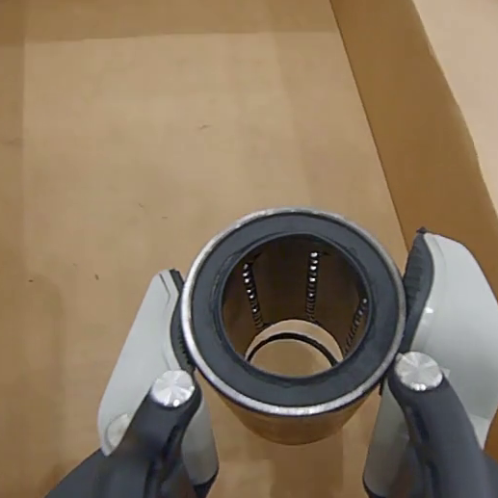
gripper opening for the bearing seen at (214, 334): 2.0 inches
estimated depth of the cardboard box seen at (175, 118): 9.7 inches
